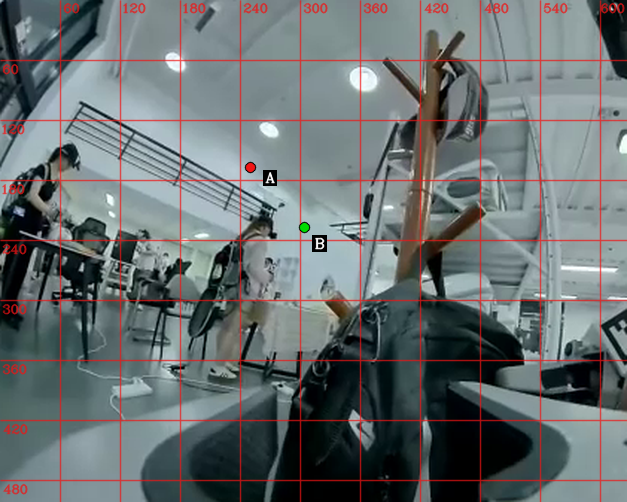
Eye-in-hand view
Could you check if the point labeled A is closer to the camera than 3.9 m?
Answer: No
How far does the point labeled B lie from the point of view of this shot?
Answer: 5.75 m
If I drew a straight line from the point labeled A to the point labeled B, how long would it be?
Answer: 2.23 m
